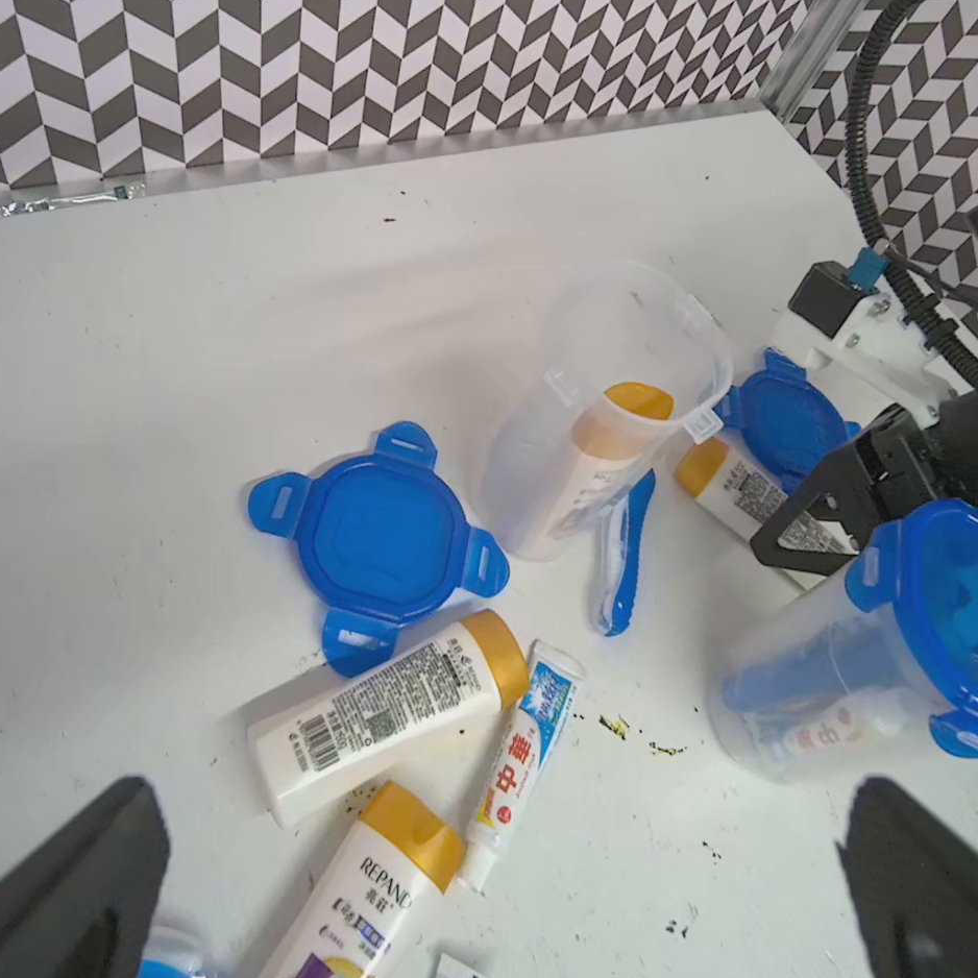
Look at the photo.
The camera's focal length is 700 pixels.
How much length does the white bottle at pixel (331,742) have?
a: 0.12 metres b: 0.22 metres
a
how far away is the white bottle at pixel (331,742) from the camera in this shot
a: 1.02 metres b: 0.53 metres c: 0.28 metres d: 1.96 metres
c
